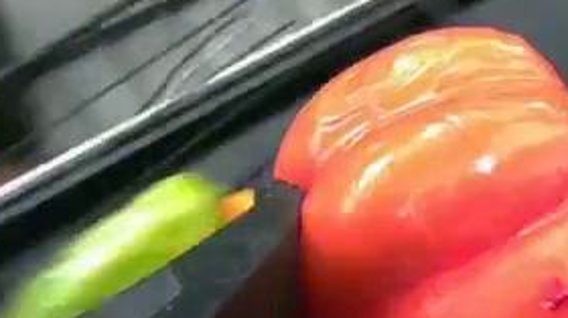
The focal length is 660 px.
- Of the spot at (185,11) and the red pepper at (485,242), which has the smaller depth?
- The red pepper at (485,242).
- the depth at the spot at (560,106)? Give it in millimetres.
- 87 millimetres.
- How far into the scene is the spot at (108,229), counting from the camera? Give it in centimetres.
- 33.3 centimetres.
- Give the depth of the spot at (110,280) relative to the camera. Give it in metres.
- 0.320 metres.
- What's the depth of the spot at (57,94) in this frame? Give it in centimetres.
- 165.1 centimetres.
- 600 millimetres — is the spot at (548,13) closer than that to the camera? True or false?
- True.
